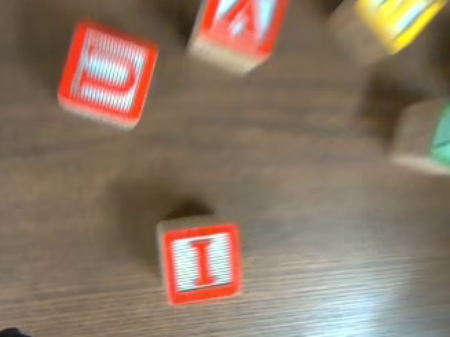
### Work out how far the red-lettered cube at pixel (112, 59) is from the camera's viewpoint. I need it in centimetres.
Estimated at 16.5 centimetres.

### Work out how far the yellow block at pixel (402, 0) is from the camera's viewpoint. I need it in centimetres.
Estimated at 19.8 centimetres.

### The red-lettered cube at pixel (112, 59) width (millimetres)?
30 millimetres

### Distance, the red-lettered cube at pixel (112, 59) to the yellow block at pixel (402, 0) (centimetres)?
About 12.8 centimetres, straight-line.

